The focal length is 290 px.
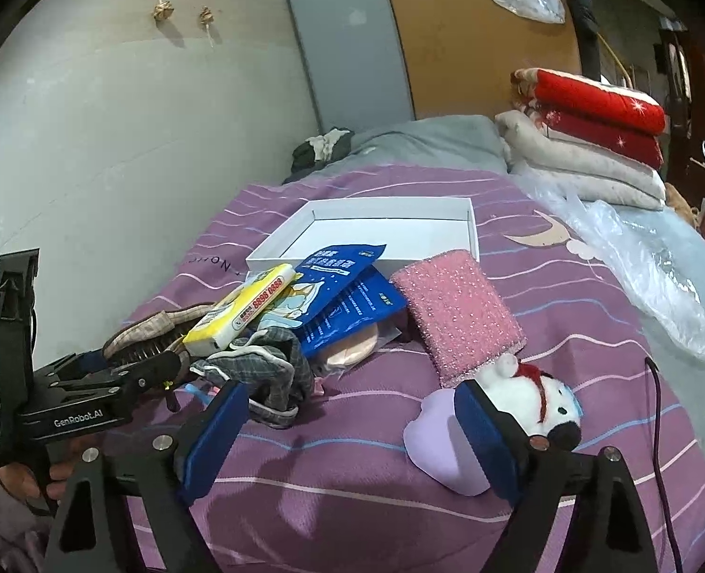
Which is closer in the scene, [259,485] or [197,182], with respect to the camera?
[259,485]

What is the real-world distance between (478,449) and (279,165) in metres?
1.023

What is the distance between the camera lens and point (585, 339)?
17.1cm

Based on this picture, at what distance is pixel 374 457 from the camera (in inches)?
5.22

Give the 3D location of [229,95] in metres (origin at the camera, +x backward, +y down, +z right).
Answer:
(-0.642, -0.552, -0.348)

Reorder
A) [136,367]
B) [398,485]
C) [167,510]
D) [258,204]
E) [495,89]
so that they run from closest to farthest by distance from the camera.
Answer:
[167,510] → [398,485] → [136,367] → [258,204] → [495,89]

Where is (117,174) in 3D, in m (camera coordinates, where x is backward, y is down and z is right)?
(-0.380, -0.221, -0.443)

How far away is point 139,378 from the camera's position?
5.30 inches

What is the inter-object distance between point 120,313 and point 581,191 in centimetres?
116.6

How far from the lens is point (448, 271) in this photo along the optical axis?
22.1cm

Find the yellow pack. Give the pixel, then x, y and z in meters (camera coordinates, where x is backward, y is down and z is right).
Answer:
[242, 310], at (-0.205, 0.017, -0.082)

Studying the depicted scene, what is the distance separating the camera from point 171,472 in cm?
5.4

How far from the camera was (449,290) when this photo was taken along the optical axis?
0.210 meters

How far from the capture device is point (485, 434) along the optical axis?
0.079m

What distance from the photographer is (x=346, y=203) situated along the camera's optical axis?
454 millimetres

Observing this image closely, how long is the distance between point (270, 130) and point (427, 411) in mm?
980

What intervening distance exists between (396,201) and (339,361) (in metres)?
0.301

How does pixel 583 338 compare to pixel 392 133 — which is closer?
pixel 583 338

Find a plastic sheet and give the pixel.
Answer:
(627,250)
